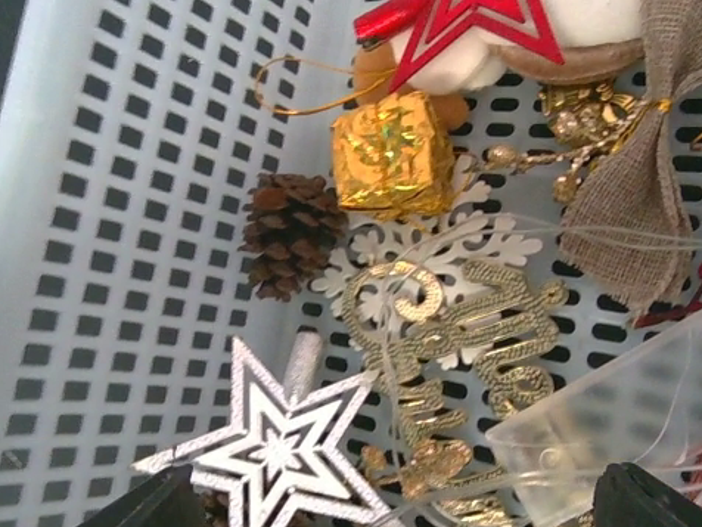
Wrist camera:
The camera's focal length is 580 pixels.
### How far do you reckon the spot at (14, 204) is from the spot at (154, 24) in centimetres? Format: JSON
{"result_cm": 7.4}

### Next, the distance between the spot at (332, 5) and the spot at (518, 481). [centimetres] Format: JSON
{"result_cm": 20.0}

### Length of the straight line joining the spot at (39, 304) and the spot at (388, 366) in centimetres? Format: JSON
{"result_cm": 11.2}

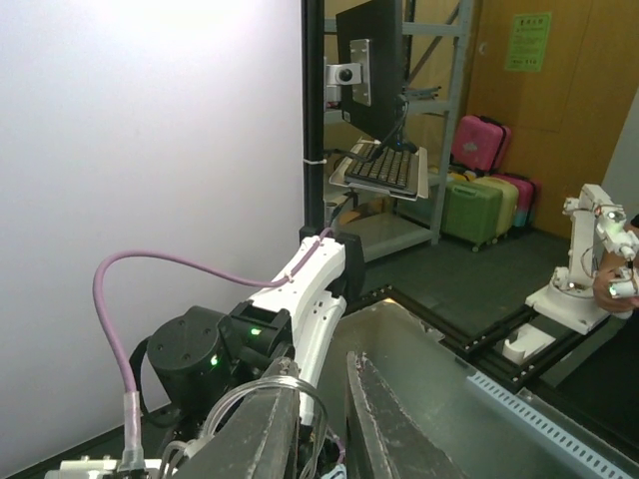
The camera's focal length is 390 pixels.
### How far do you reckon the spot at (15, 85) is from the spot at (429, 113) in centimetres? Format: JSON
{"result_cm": 282.2}

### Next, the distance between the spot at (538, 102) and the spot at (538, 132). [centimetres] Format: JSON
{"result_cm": 22.8}

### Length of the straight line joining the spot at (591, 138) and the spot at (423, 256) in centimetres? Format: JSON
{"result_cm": 147.7}

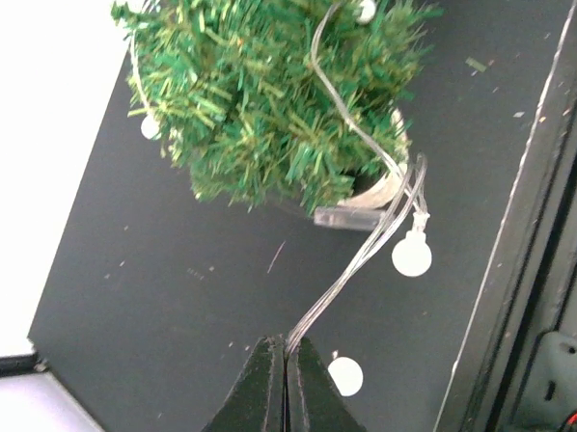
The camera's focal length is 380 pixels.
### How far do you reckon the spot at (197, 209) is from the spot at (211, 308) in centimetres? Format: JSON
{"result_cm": 14.1}

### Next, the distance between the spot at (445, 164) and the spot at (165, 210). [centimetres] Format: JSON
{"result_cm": 39.7}

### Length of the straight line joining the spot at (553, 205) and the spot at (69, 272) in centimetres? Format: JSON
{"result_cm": 72.2}

